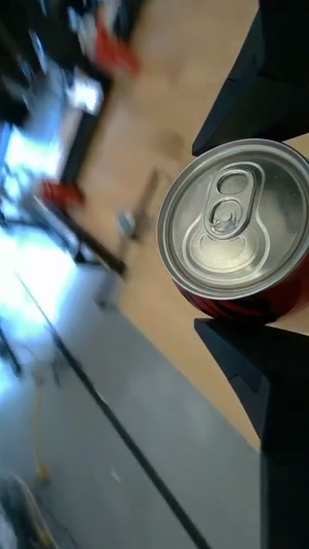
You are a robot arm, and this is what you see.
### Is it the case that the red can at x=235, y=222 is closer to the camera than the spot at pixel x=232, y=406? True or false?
True

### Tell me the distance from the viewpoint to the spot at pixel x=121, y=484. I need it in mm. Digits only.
1781

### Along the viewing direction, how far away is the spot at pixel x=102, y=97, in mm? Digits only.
687

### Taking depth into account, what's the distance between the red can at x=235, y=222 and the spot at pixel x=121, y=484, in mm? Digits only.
2207

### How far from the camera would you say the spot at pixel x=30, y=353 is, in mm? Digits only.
2611

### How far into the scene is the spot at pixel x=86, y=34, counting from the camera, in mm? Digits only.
576

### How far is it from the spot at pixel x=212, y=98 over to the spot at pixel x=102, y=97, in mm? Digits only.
322

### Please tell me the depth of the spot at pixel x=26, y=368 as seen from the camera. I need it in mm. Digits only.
2606

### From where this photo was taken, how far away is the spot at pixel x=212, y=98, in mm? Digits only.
505

